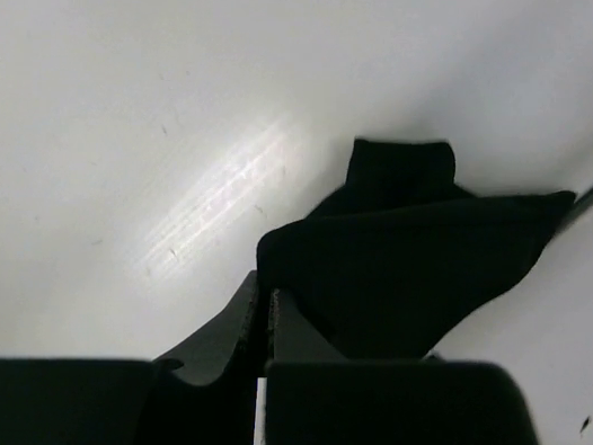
The distance from the camera to pixel 585,372 is 37.9 cm.
Between pixel 330,150 and pixel 34,389, the nearer to the camera turns out to be pixel 34,389.
Along the camera's viewing axis, pixel 575,19 is 34.2 cm out.
The distance from the camera to pixel 151,170 is 37.0 cm.
Between pixel 151,170 and pixel 522,30, the distance is 31.5 cm.
